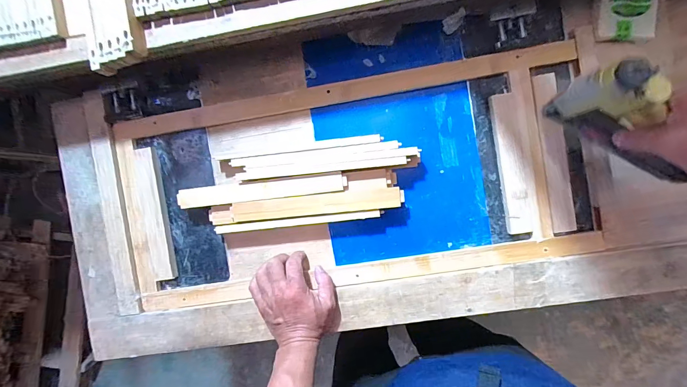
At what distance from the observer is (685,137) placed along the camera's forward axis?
0.300 meters

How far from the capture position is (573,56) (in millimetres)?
461

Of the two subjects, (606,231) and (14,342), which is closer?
(606,231)

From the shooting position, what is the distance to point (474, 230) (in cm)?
49.5

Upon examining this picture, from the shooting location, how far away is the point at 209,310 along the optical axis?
1.675 ft

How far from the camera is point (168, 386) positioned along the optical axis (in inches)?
54.37

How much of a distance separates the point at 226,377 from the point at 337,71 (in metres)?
1.395

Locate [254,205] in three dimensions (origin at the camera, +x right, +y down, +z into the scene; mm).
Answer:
(-132, 18, 488)

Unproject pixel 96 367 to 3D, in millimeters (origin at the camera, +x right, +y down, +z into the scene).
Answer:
(-964, 677, 1293)

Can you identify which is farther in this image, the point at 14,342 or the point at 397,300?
the point at 14,342

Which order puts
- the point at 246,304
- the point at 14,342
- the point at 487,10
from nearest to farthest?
the point at 487,10 → the point at 246,304 → the point at 14,342

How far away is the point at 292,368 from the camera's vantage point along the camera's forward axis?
1.340 ft

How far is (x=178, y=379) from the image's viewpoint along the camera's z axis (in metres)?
1.398

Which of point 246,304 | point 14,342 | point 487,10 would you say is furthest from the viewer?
point 14,342

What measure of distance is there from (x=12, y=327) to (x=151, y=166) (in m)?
1.250

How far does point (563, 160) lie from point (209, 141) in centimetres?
52.5

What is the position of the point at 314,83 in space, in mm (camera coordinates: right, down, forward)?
(-45, -169, 510)

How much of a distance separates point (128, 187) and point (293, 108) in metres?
0.289

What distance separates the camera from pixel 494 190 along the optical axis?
0.490 metres

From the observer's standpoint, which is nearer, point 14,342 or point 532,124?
point 532,124

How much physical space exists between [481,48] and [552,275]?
0.339m

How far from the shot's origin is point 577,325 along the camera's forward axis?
1225 mm

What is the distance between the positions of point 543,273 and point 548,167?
15.1 centimetres
